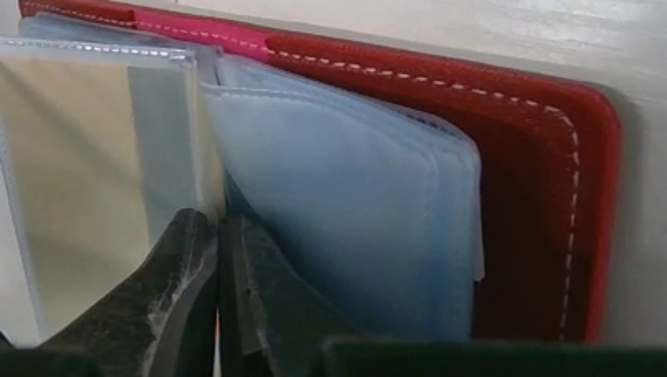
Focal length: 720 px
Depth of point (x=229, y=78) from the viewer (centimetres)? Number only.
12.9

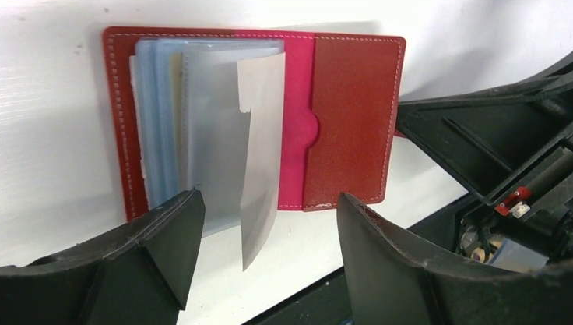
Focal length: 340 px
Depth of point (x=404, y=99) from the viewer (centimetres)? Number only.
25.2

